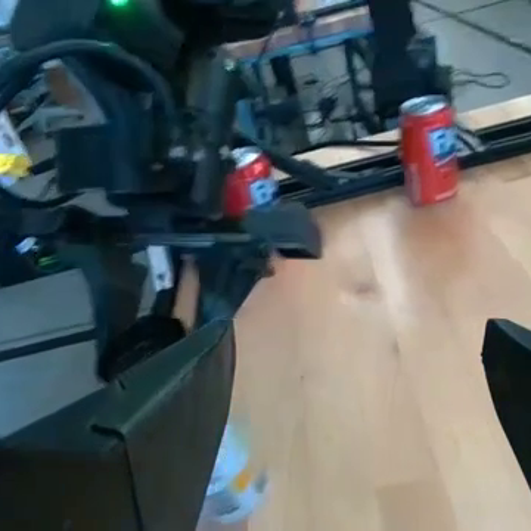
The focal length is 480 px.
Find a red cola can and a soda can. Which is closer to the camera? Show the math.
Red cola can: at (428, 117), depth ≈ 56.9 cm
Soda can: at (238, 480), depth ≈ 33.4 cm
Depths: 33.4 < 56.9
Closer to the camera: soda can
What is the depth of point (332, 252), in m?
0.58
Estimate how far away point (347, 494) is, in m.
0.34
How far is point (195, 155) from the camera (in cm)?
25.5
